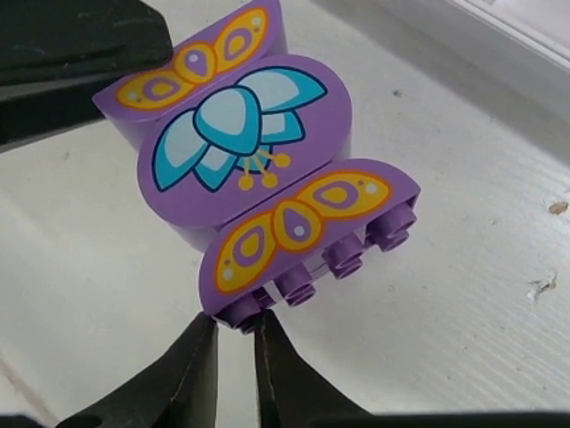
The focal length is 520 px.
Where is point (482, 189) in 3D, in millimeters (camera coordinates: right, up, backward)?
(70, 8, -190)

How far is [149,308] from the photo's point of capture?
0.23 m

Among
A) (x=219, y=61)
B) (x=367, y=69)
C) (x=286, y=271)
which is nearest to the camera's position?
(x=286, y=271)

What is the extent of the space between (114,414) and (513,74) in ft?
0.53

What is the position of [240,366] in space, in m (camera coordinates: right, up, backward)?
(-0.019, -0.065, -0.217)

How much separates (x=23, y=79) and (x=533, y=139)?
0.527 feet

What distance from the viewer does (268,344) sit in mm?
110

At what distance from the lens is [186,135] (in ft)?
0.48

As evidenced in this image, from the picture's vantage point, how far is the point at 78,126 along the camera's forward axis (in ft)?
0.62

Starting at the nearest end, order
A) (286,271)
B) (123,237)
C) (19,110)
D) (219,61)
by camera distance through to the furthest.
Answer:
(286,271) < (219,61) < (19,110) < (123,237)

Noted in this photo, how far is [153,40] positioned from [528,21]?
0.13 m

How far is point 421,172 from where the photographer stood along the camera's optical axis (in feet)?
0.65

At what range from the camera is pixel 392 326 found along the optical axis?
0.644ft

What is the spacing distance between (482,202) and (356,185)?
0.248 feet

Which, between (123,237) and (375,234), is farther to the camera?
(123,237)

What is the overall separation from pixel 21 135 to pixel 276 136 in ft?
0.33

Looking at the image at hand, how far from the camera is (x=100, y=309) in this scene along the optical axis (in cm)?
24.5

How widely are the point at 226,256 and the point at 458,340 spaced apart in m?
0.10

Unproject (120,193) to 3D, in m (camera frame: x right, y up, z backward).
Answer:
(-0.079, 0.010, -0.247)

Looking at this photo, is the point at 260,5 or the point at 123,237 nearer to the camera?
the point at 260,5

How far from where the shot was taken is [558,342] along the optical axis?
6.95 inches

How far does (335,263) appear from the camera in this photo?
132mm

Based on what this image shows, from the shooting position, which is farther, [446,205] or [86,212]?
[86,212]
